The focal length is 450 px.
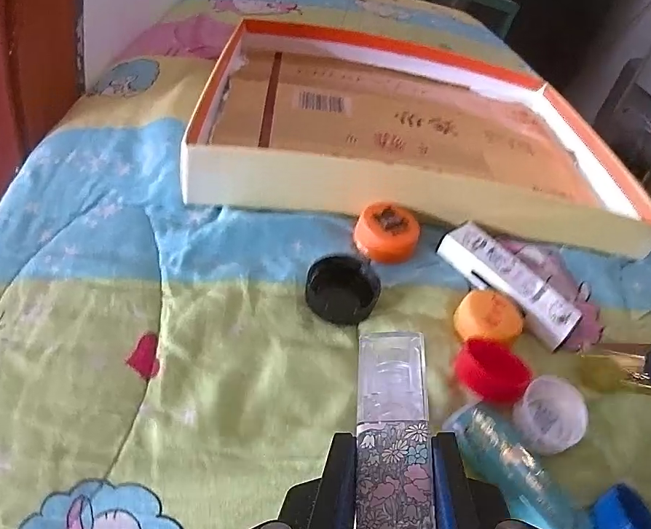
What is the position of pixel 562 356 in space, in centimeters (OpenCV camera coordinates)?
(11.1, 4.2, 18.8)

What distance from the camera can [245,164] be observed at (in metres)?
0.20

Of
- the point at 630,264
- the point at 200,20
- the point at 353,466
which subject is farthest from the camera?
the point at 200,20

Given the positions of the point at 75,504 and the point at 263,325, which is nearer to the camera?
the point at 75,504

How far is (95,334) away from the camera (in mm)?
158

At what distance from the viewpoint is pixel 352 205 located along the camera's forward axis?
8.72 inches

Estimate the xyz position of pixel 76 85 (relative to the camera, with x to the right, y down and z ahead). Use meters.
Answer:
(-0.194, -0.141, 0.288)

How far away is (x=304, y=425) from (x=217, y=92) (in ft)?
0.72

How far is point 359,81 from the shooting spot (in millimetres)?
356

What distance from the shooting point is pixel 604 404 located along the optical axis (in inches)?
6.74

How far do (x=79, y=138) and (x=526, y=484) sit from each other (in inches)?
11.76

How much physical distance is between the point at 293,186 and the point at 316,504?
158 millimetres

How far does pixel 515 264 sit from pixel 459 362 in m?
0.07

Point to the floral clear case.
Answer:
(392, 472)

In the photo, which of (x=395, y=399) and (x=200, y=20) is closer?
(x=395, y=399)

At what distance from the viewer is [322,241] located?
212 millimetres

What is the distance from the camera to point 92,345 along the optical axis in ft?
0.51

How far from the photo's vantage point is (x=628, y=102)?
1381mm
